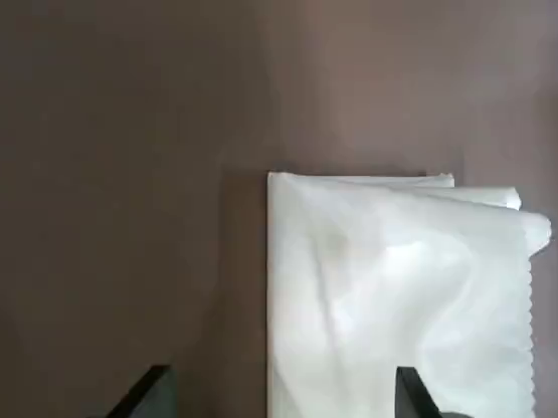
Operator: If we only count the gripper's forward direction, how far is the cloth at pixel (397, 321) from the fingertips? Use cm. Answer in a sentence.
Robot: It's 6.4 centimeters.
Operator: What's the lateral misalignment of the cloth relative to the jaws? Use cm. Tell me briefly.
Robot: 5.8 centimeters to the right, approximately.
